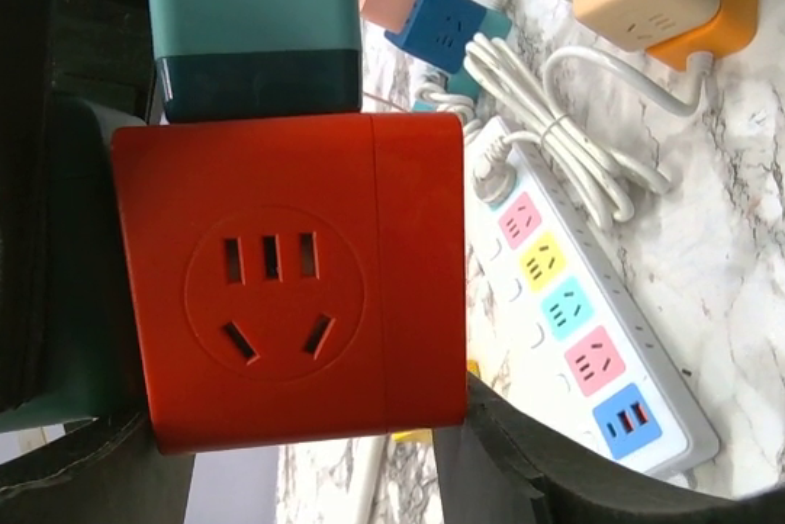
### What about the red-orange cube socket, within 8.1 centimetres of the jaw tips? (Y/N)
Y

### How far does the hand need to go straight ahead to be even with the plug at column 640, row 0? Report lengths in centimeters. Leave out the unit.
23.8

### How far to the side of the end effector does the plug at column 640, row 0 lie? Report lengths in centimeters. Leave out the unit. Count left as positive.
-16.3

